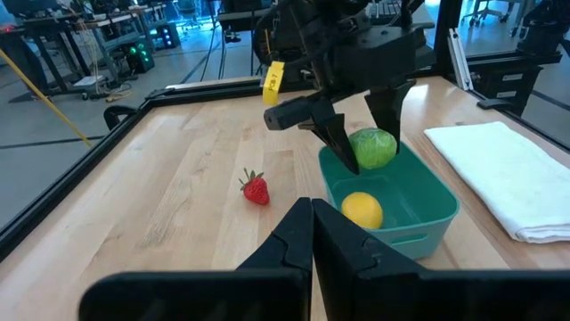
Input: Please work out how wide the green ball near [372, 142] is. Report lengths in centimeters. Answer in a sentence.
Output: The green ball near [372, 142] has a width of 4.3 cm.
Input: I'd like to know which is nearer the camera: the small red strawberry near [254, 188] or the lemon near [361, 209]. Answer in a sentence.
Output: Looking at the small red strawberry near [254, 188] and the lemon near [361, 209], the camera sits closer to the lemon.
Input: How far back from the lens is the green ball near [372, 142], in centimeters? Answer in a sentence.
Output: Along the camera's viewing axis, the green ball near [372, 142] is 29.0 cm out.
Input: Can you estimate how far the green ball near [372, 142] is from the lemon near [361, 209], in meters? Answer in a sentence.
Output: Measured point to point, the lemon near [361, 209] and the green ball near [372, 142] are 0.068 m apart.
